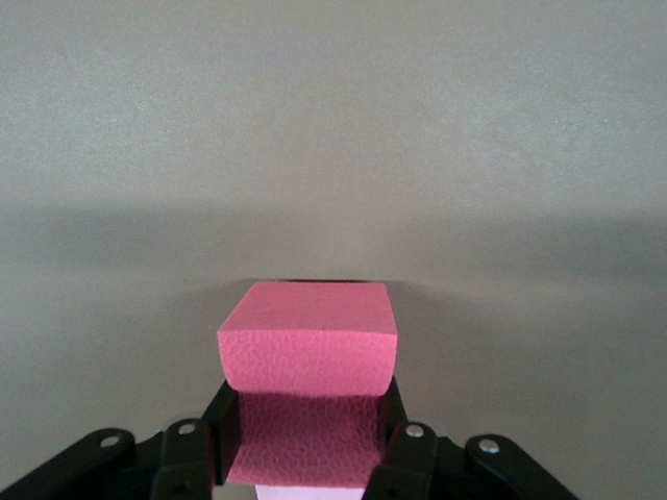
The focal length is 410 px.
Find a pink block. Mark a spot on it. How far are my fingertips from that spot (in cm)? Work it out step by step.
Where the fingertips would meet: pixel (311, 407), depth ≈ 16.4 cm
Pink block: pixel (306, 339), depth ≈ 13.4 cm
Forward = object depth - fingertip depth = 13.4 - 16.4 = -3.0 cm
Right of the fingertips ≈ 0.0 cm
Down from the fingertips ≈ -3.4 cm
Straight-line distance = √(forward² + right² + down²) = √((-3.0)² + 0.0² + (-3.4)²) = 4.5 cm
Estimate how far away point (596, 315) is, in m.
0.202
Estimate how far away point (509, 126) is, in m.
0.186
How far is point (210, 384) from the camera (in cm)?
21.8
